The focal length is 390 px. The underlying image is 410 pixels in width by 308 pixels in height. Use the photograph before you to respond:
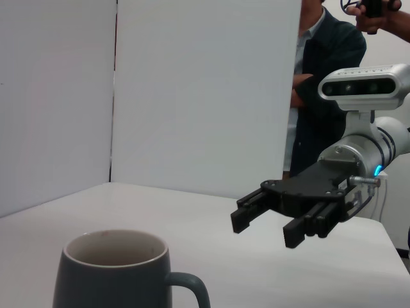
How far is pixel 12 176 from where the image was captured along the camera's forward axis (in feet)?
2.10

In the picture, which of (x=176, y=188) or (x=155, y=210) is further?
(x=176, y=188)

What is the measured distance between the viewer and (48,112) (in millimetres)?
696

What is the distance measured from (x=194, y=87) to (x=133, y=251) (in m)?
0.55

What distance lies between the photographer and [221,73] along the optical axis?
81.5cm

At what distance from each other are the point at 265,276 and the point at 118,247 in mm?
215

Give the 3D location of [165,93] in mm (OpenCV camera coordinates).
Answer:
(-77, -136, 857)

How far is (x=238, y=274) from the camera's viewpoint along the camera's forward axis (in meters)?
0.48

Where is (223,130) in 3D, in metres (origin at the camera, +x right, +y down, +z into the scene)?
(0.049, -0.055, 0.830)

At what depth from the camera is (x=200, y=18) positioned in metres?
0.81

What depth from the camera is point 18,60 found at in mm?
616

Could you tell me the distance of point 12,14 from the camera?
59.2 cm

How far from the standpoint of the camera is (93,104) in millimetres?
820

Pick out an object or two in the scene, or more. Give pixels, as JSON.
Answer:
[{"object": "standing person", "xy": [327, 71]}]

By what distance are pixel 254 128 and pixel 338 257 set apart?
1.092 feet

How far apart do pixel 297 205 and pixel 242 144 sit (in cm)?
49.8

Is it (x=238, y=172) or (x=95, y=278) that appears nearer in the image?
(x=95, y=278)

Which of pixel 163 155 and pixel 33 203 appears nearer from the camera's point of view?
pixel 33 203
